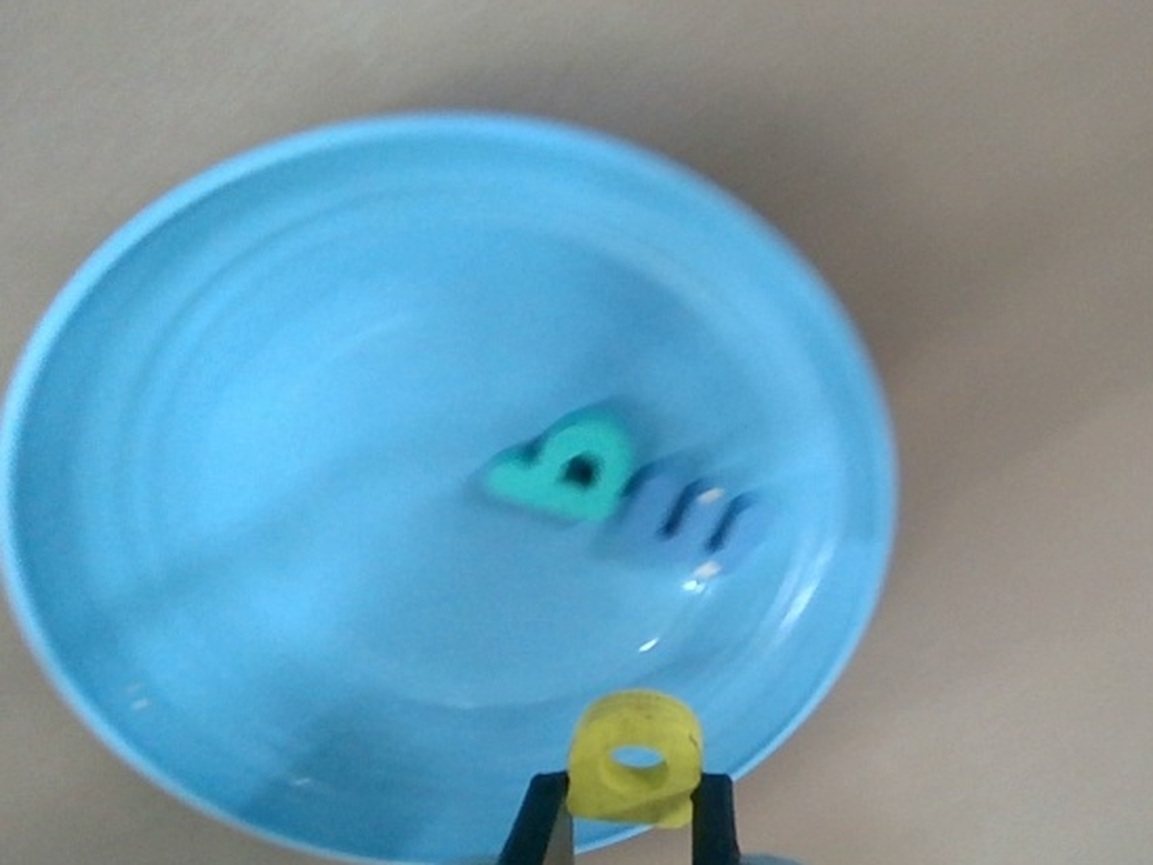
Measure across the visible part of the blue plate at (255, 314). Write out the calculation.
Physical size ~ 19.0 cm
Opposite edges: (17, 614), (861, 347)
Size in pixels = sqrt((861 - 17)**2 + (614 - 347)**2) = 885 px
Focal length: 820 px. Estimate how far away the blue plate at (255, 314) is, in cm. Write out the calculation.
Depth = focal length * physical size / size in pixels = 820 * 19.0 / 885 = 17.6 cm
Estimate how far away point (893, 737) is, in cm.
28.3
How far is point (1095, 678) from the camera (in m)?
0.291
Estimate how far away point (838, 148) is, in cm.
18.9
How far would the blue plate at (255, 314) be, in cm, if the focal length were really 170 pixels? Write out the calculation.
Depth = focal length * physical size / size in pixels = 170 * 19.0 / 885 = 3.6 cm
